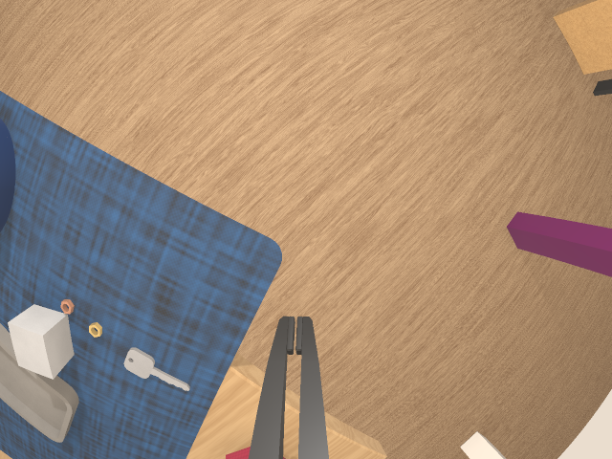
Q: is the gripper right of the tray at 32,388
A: yes
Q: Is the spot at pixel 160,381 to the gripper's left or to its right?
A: left
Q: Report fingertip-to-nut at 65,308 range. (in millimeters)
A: 191 mm
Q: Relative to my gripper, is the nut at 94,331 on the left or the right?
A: left
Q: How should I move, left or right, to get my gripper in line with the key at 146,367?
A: left
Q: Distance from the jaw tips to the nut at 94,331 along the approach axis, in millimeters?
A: 21 mm
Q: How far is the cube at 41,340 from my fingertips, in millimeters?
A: 184 mm
